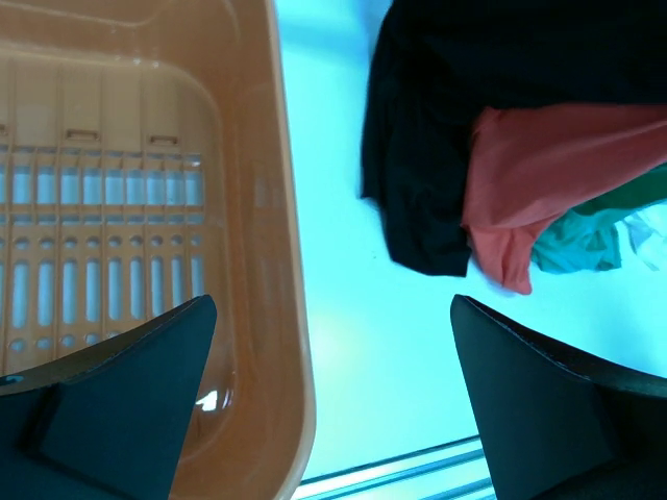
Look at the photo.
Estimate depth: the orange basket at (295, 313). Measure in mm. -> 228 mm
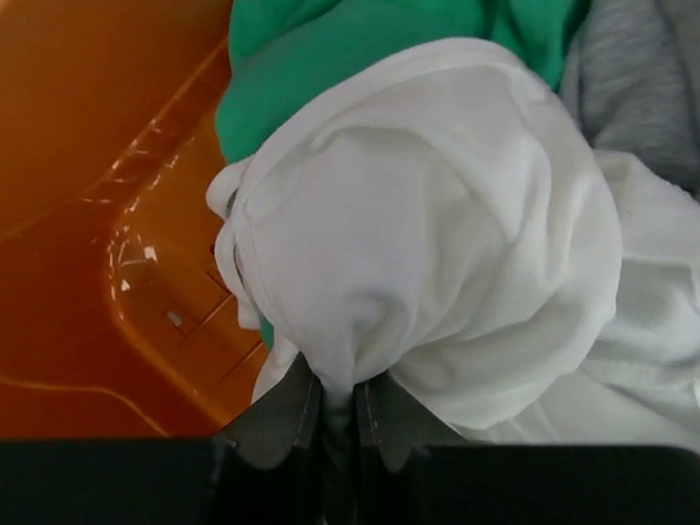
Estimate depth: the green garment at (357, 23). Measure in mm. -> 159 mm
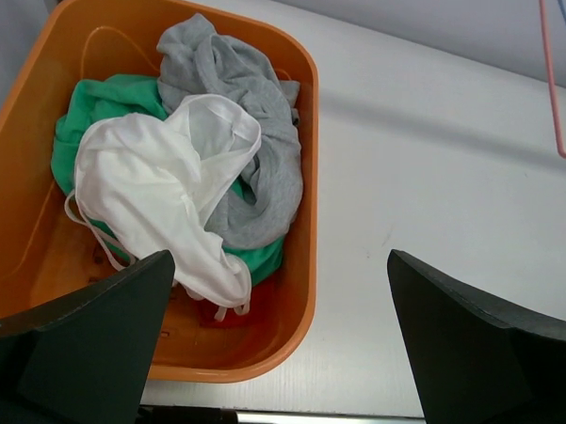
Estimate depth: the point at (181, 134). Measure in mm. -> 321 mm
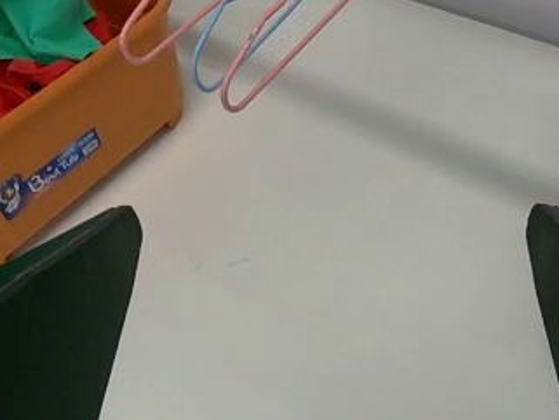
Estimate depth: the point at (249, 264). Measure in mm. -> 682 mm
